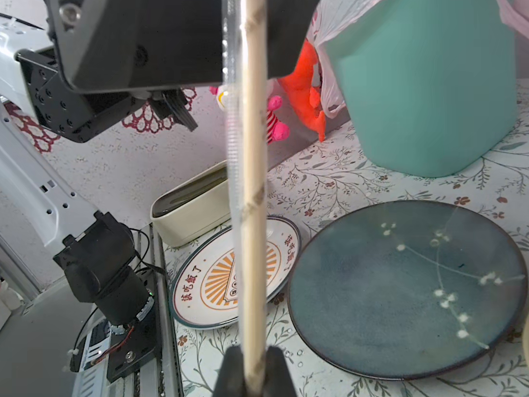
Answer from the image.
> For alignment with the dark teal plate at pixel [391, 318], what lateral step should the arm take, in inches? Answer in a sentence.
To line the gripper up with the dark teal plate at pixel [391, 318], it needs to move 4.9in right.
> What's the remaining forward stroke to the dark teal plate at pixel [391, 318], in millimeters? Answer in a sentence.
Looking down the gripper's axis, the fingertips are behind the dark teal plate at pixel [391, 318] by 152mm.
